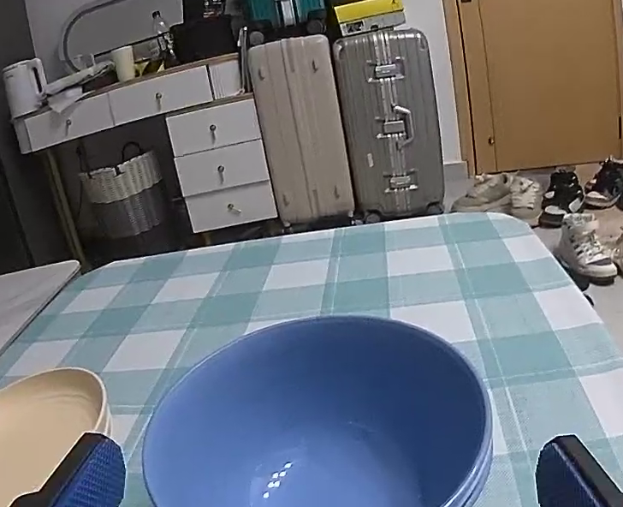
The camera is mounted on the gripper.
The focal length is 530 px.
distance from camera to pixel column 145, row 20: 2.05 m
distance from camera to pixel column 240, row 5: 1.84 m
distance from camera to pixel column 218, row 422: 0.28 m
distance from camera to pixel column 506, row 30: 2.11 m
